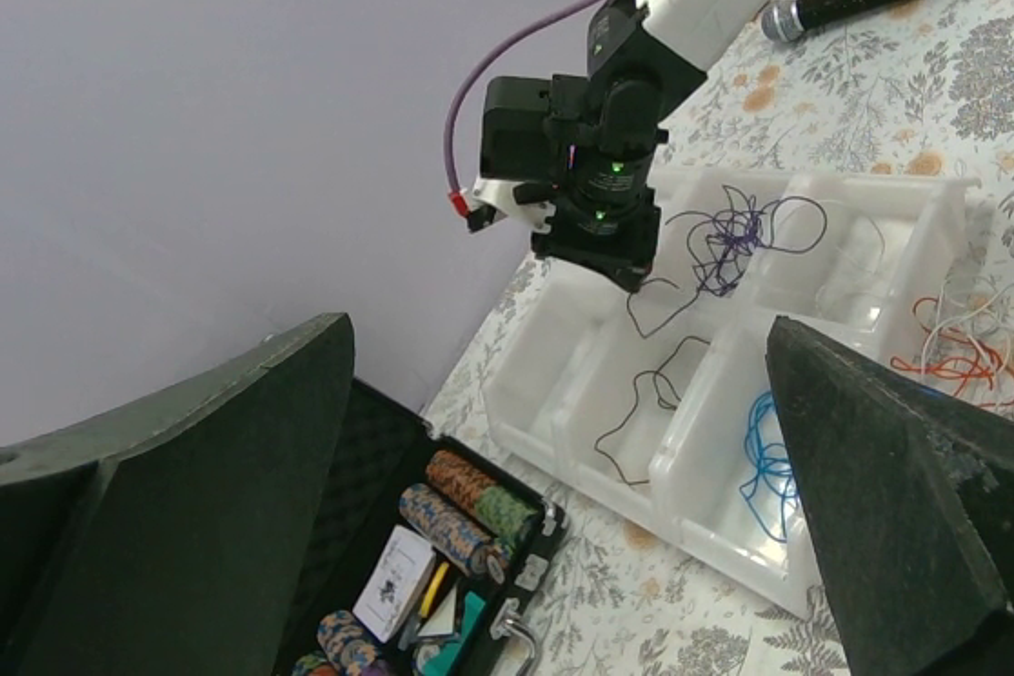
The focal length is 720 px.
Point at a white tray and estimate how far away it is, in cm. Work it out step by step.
Location: (578, 386)
Edges: (636, 522), (786, 174)
Apparent size = sqrt((786 - 636)^2 + (522 - 174)^2) = 379 px
Actual size ≈ 34.7 cm
Distance = focal length * actual size / apparent size = 720 * 34.7 / 379 = 65.9 cm
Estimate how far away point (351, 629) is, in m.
0.696
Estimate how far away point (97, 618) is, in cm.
7.0
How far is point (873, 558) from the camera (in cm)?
9.9
